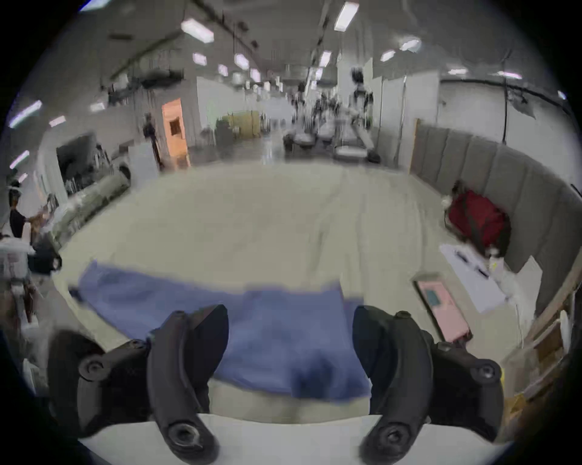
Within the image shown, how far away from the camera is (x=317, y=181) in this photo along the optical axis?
0.811 m

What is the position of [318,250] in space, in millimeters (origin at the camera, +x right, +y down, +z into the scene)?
(63, 41, 390)

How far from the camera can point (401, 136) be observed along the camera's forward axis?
93.31 inches

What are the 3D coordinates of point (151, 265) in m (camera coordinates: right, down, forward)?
(-0.356, 0.084, 0.338)

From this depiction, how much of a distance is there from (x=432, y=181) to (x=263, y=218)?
2.945ft

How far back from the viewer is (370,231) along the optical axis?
1.462ft

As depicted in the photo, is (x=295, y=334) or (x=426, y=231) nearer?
(x=295, y=334)

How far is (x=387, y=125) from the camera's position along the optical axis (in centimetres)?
274.9

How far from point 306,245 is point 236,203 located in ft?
1.133

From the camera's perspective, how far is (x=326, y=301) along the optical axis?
0.280 m

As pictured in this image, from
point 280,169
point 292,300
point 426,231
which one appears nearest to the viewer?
point 292,300

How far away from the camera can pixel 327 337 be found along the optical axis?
0.227 metres

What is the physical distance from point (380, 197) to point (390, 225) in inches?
9.00

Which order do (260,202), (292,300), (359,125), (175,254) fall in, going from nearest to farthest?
(292,300), (175,254), (260,202), (359,125)

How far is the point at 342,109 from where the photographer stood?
1.857 m

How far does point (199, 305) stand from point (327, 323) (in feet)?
0.747

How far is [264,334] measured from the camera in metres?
0.235

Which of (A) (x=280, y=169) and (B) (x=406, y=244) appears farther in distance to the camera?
(A) (x=280, y=169)

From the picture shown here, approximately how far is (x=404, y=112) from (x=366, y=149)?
1.258 m

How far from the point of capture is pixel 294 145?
3.424 m

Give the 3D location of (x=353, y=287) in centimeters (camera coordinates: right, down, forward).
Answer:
(11.7, 10.4, 30.1)

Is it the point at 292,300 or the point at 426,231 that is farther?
the point at 426,231

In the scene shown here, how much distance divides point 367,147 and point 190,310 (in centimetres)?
271.3
